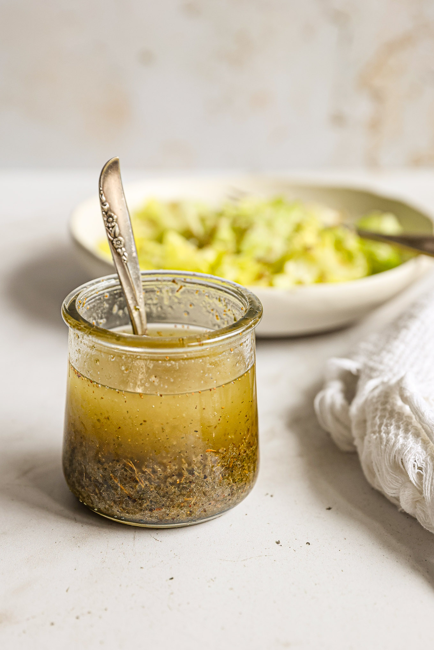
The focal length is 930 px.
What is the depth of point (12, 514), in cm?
36.9
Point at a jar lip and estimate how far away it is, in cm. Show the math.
Pixel: (159, 340)
Opposite edges: (62, 314), (261, 311)
Apparent size = √((261 - 62)² + (314 - 311)²) = 199 px
Actual size ≈ 7.4 cm
Depth = focal length × actual size / apparent size = 930 × 7.4 / 199 = 34.6 cm
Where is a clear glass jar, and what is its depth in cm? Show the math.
Pixel: (161, 400)
Opposite edges: (155, 526), (169, 271)
Apparent size = √((169 - 155)² + (526 - 271)²) = 255 px
Actual size ≈ 9.5 cm
Depth = focal length × actual size / apparent size = 930 × 9.5 / 255 = 34.6 cm
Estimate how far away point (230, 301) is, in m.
0.379
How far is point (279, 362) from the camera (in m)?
0.513
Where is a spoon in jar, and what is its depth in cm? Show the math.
Pixel: (122, 242)
Opposite edges: (106, 163), (141, 335)
Apparent size = √((141 - 106)² + (335 - 163)²) = 176 px
Actual size ≈ 6.7 cm
Depth = focal length × actual size / apparent size = 930 × 6.7 / 176 = 35.4 cm
